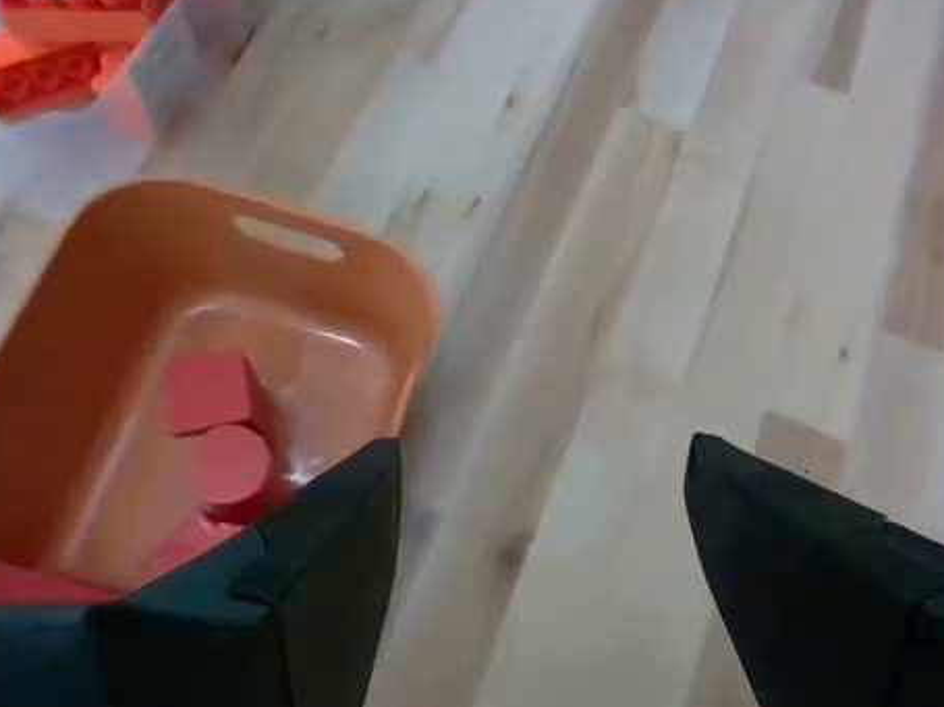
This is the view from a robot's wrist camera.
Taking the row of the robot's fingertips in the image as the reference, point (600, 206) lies above it.
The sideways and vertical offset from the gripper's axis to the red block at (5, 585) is 7.4 inches left and 4.4 inches down.
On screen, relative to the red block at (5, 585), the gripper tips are higher.
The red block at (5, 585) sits 9.6 inches from the gripper's fingertips.
